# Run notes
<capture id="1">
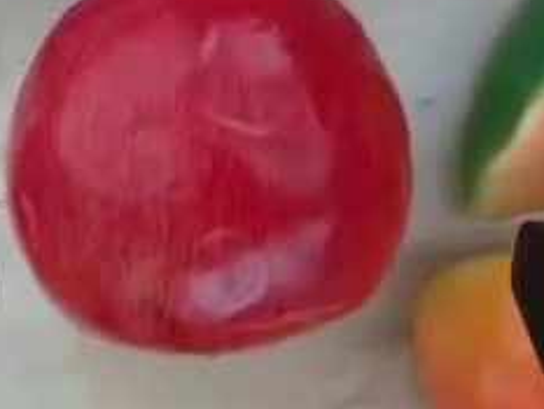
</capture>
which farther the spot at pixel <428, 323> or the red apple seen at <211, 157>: spot at pixel <428, 323>
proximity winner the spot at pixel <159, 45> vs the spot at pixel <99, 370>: spot at pixel <159, 45>
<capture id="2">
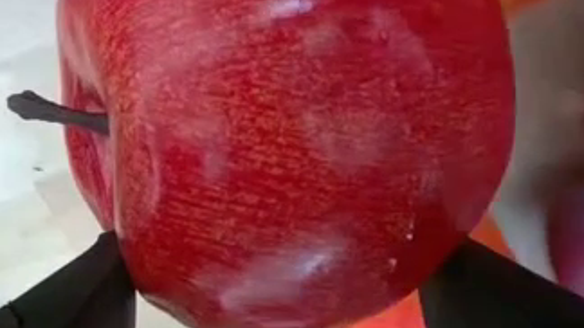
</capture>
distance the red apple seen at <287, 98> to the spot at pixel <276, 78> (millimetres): 3
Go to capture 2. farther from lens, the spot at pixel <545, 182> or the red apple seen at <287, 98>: spot at pixel <545, 182>
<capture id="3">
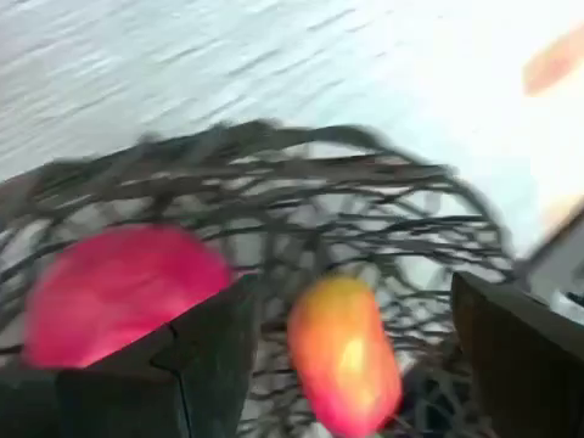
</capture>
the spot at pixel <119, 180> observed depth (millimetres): 210
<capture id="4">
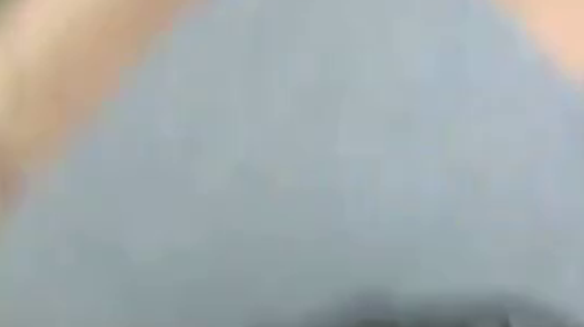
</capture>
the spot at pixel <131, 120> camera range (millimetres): 325
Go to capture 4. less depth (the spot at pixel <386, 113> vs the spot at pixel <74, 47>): spot at pixel <74, 47>
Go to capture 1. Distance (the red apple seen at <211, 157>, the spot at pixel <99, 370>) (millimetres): 105
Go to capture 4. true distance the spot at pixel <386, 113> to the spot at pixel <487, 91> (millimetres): 60
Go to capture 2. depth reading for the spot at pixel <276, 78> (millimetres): 75
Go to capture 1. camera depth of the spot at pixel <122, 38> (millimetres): 130
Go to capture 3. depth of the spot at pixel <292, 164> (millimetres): 247
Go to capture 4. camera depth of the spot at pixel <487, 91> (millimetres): 398
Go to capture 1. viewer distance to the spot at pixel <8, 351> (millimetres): 208
